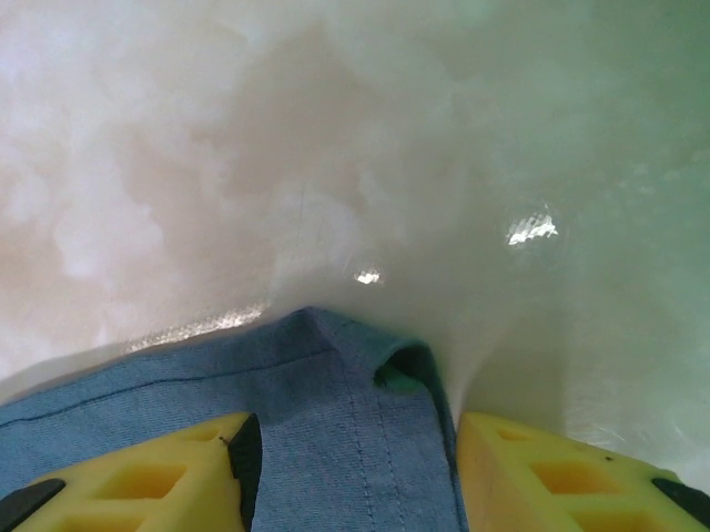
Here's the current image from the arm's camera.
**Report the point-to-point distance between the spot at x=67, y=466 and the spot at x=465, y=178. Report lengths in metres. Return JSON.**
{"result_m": 0.121}

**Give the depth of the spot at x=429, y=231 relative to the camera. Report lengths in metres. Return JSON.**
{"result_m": 0.087}

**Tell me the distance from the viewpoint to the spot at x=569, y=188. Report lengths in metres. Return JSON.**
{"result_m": 0.081}

